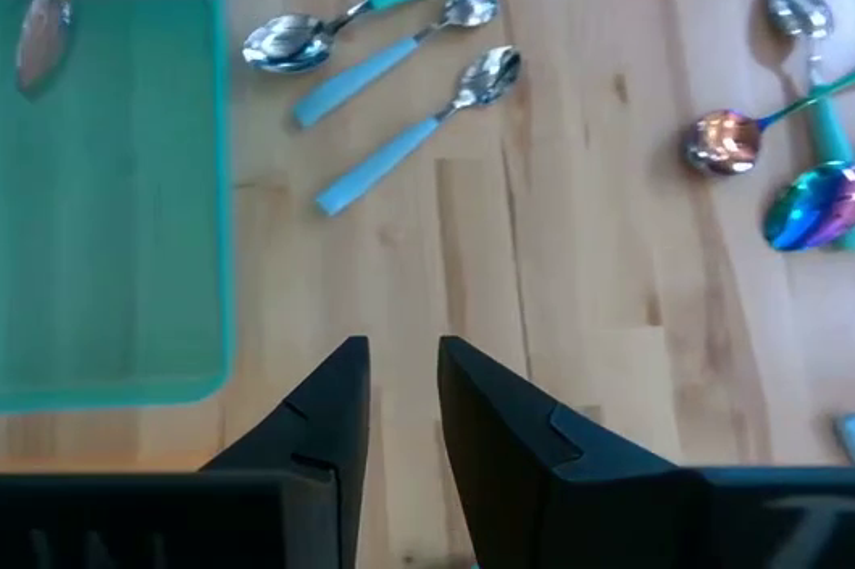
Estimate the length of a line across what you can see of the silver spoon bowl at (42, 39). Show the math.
Actual size ≈ 2.7 cm
Edges: (19, 36), (67, 45)
Apparent size = √((67 - 19)² + (45 - 36)²) = 49 px
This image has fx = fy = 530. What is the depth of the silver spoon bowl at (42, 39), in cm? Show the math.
Distance from the camera = focal length · actual size / apparent size = 530 · 2.7 / 49 = 29.2 cm
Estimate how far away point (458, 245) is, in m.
0.314
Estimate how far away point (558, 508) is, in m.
0.059
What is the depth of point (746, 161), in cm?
32.3
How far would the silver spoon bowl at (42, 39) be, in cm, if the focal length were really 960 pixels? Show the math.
Distance from the camera = focal length · actual size / apparent size = 960 · 2.7 / 49 = 52.9 cm
